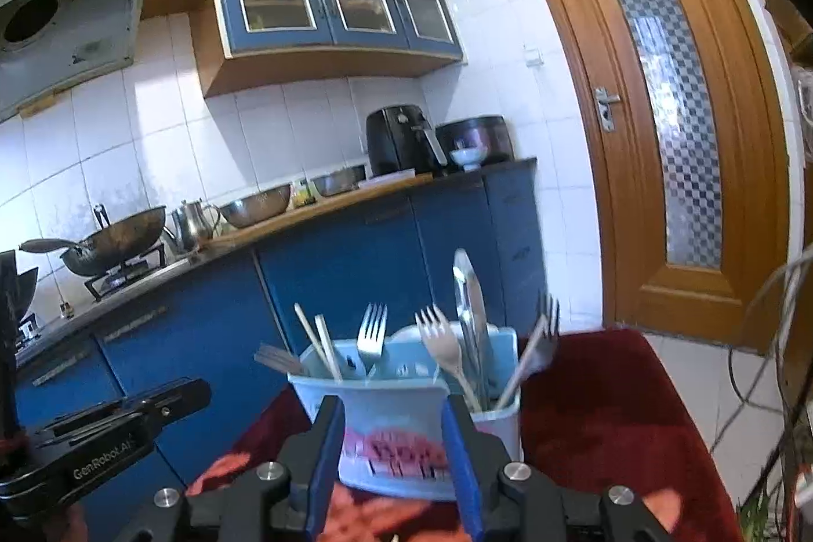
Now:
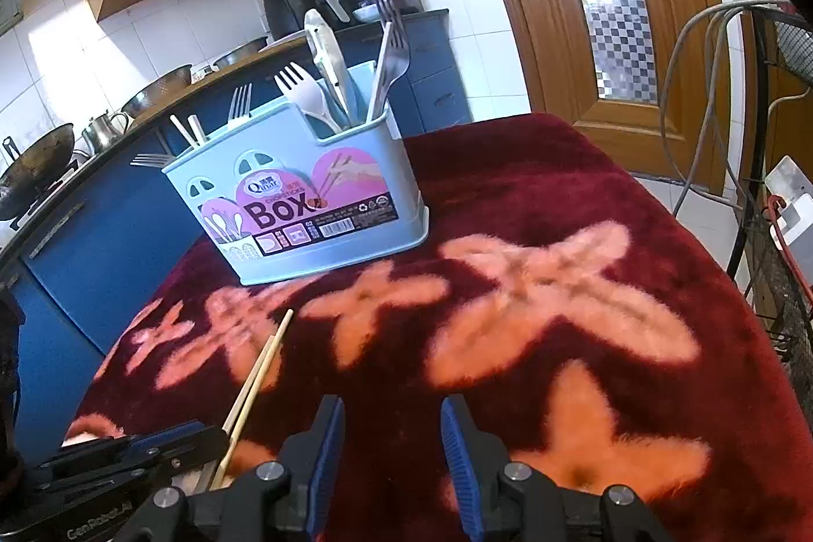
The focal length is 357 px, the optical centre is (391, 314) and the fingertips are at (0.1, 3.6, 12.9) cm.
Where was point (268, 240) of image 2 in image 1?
[382, 465]
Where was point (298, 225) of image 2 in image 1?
[415, 465]
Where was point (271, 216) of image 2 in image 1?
[393, 454]
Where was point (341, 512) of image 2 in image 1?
out of view
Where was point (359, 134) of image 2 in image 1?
[495, 421]
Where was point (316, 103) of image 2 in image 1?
[452, 356]
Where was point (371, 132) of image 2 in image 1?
[506, 420]
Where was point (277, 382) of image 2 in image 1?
out of view
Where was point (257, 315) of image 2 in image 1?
[363, 528]
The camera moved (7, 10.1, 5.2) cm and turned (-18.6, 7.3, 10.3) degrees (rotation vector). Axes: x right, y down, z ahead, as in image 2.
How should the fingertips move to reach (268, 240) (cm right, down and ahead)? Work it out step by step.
Match in image 1: (382, 465)
Lens distortion: too large to triangulate
Depth by eye ≈ 28.2 cm
Right of the camera ≈ -10.3 cm
Down from the camera ≈ -6.2 cm
Offset = (right, down, depth) - fingertips = (-10.3, -6.2, 28.2) - (0.1, 3.6, 12.9) = (-10.4, -9.8, 15.3) cm
Between the fingers? no
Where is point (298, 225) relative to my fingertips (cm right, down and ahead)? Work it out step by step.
Match in image 1: (415, 465)
Lens distortion: too large to triangulate
Depth by eye ≈ 26.8 cm
Right of the camera ≈ -7.3 cm
Down from the camera ≈ -7.0 cm
Offset = (right, down, depth) - fingertips = (-7.3, -7.0, 26.8) - (0.1, 3.6, 12.9) = (-7.4, -10.6, 13.9) cm
Between the fingers? no
